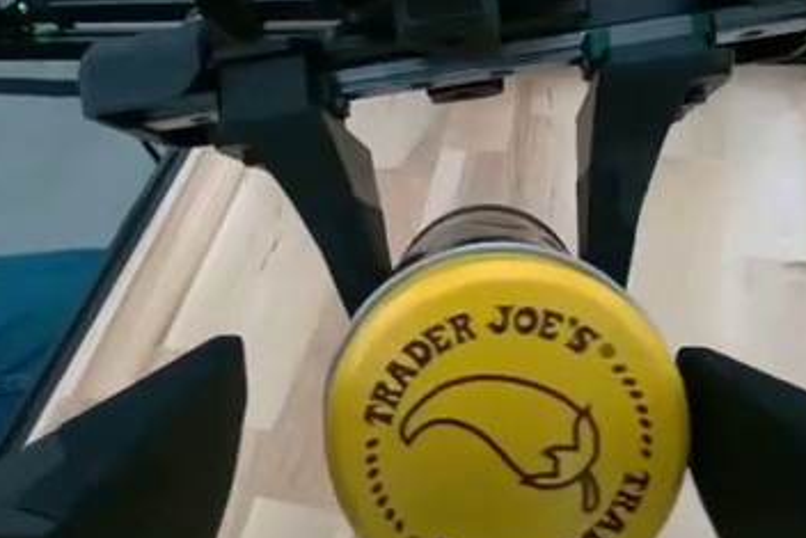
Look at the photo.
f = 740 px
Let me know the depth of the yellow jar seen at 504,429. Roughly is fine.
roughly 94 mm
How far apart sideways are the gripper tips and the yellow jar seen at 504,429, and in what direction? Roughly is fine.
3 mm to the right
